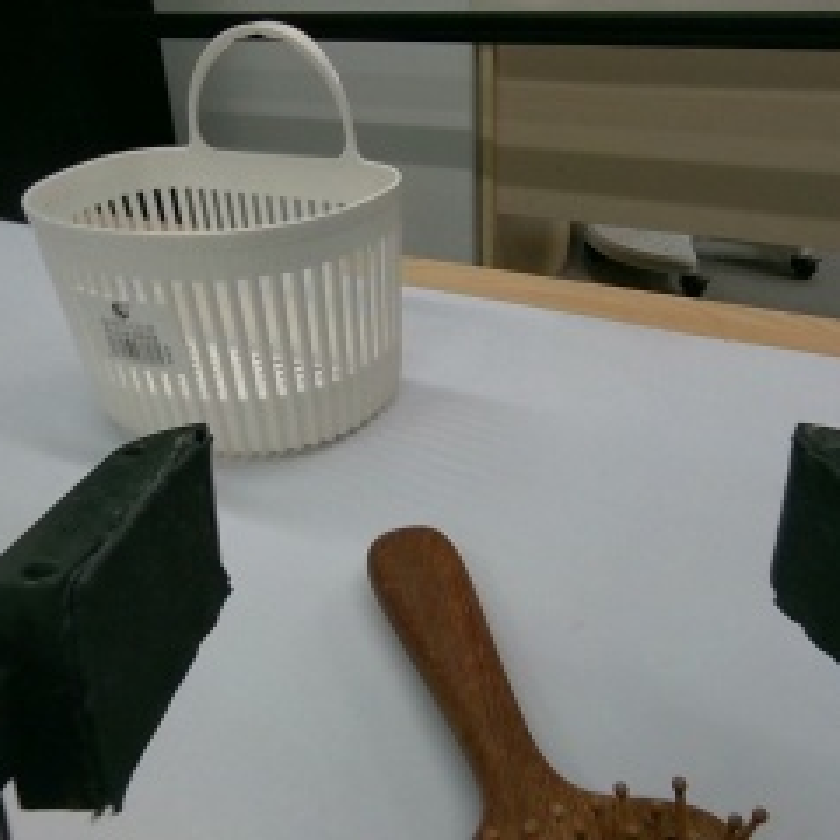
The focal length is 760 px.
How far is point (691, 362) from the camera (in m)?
0.38
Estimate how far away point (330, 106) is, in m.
1.54
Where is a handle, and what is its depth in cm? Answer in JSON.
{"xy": [418, 572], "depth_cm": 23.7}
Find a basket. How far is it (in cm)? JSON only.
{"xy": [222, 253], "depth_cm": 26.5}
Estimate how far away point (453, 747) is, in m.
0.20
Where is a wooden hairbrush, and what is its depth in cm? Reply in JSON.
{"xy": [537, 806], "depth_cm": 16.5}
